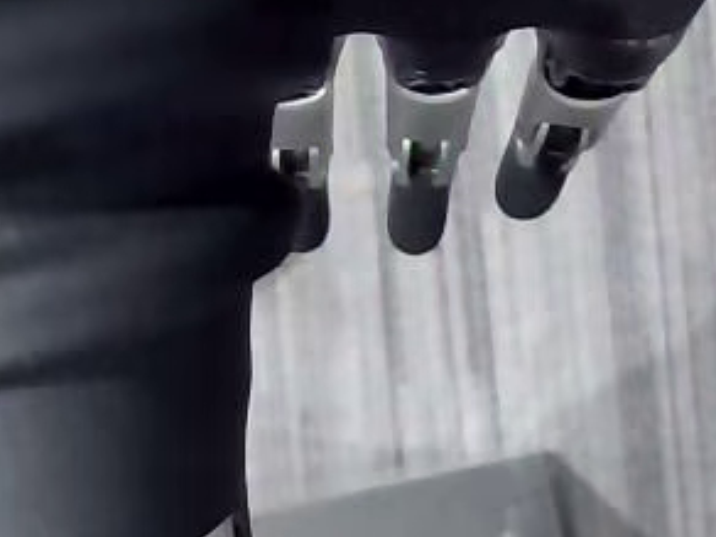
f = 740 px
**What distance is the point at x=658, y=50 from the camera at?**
125 mm, roughly.

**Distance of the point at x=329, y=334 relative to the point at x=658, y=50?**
Close to 617 mm.

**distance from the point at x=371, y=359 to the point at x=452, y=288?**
Somewhere around 100 mm.

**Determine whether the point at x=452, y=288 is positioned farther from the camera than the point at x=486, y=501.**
Yes.

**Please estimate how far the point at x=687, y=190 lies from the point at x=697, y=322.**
It's about 100 mm.

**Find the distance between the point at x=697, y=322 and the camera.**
588 mm or so.

